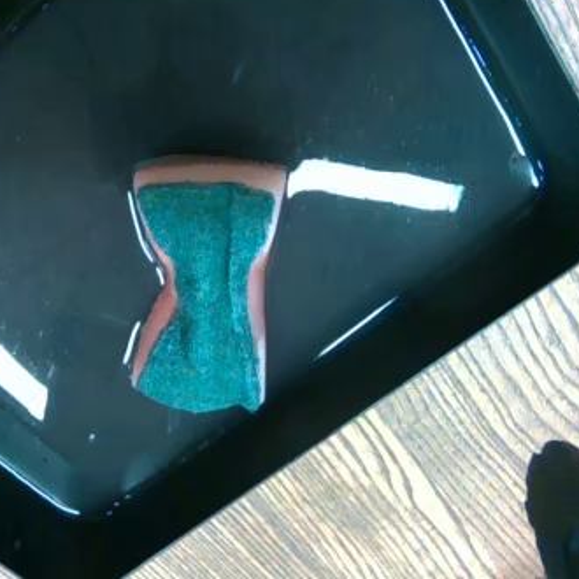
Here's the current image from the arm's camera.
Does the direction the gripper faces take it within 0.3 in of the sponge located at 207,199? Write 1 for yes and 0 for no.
0
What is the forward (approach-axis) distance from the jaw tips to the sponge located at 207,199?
Approximately 104 mm.
